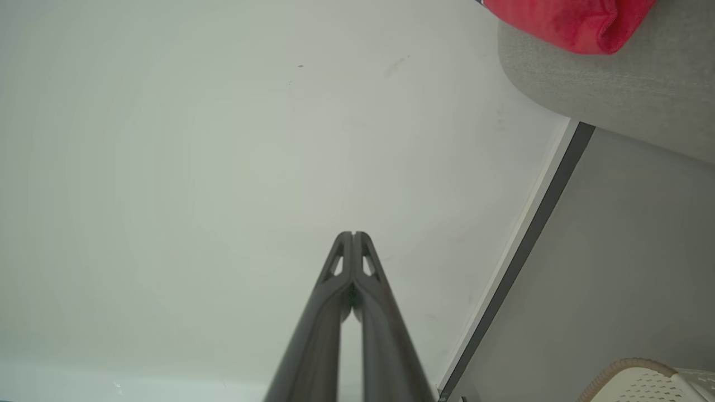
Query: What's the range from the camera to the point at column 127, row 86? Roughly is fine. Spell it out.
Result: Forty-eight centimetres
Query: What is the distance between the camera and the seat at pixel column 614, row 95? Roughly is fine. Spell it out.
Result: Twenty centimetres
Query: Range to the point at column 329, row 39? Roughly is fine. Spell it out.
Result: Forty-five centimetres
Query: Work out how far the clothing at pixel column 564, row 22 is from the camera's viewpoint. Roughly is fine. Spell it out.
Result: Sixteen centimetres
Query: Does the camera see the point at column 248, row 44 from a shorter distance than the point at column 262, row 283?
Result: Yes
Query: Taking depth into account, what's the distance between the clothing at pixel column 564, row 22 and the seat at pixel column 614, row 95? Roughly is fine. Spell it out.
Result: Nine centimetres
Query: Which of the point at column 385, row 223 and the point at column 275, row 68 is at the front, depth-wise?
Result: The point at column 275, row 68
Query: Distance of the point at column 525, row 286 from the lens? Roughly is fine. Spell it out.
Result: Seventy centimetres
